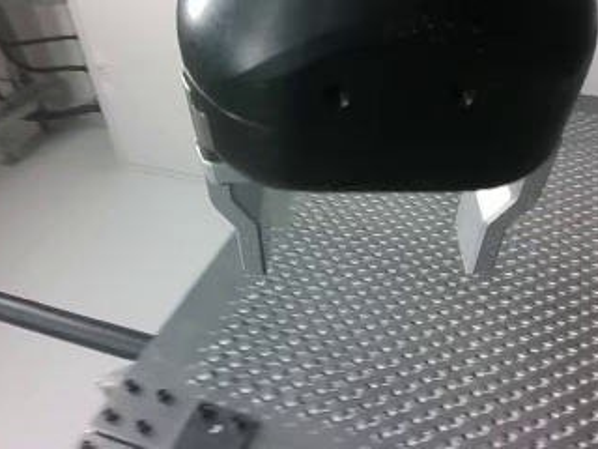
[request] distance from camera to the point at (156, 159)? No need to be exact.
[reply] 77 in
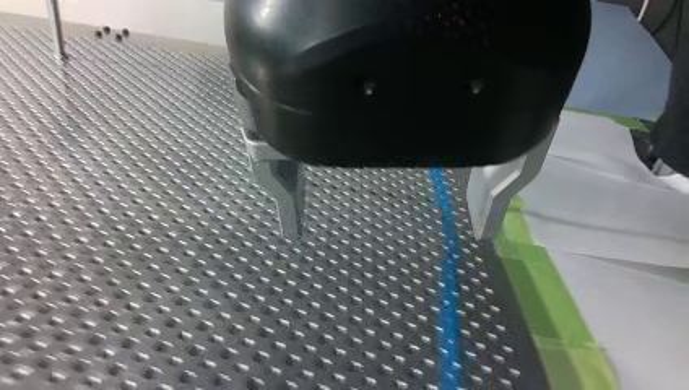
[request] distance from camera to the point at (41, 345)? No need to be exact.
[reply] 12 in
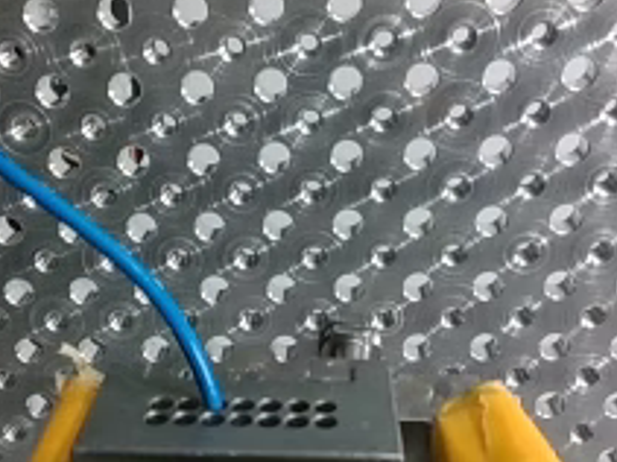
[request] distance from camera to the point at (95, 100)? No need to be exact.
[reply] 10 in
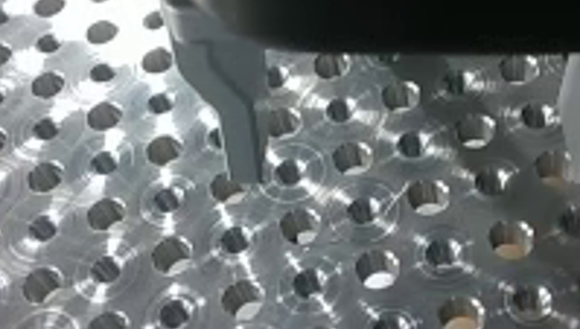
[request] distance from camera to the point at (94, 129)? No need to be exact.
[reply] 9 in
